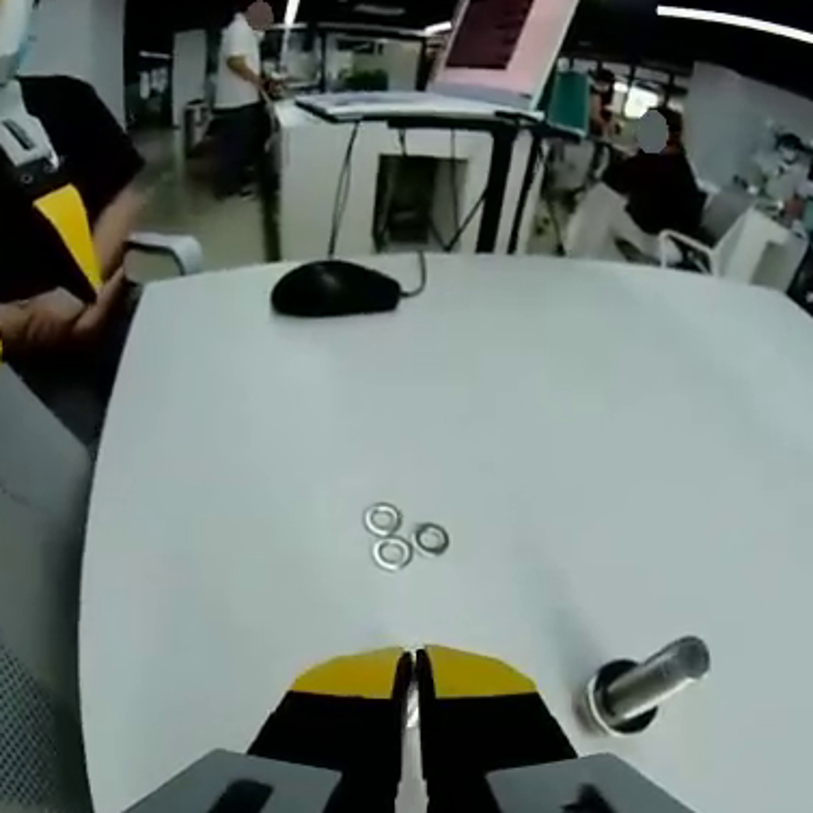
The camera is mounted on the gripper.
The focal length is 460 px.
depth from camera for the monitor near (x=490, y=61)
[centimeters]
46.7

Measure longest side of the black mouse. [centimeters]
10.8

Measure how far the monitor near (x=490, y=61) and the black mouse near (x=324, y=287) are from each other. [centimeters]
47.0

